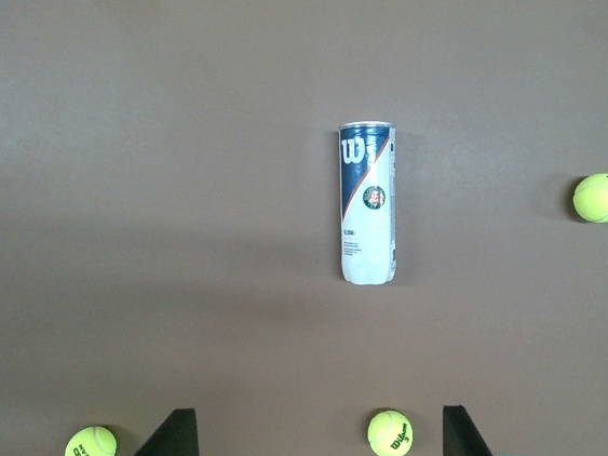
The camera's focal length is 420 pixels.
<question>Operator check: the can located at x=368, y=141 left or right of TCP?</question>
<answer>right</answer>
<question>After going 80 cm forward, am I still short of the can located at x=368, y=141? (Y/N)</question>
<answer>N.</answer>
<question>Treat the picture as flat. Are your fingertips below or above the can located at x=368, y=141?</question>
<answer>Below.</answer>
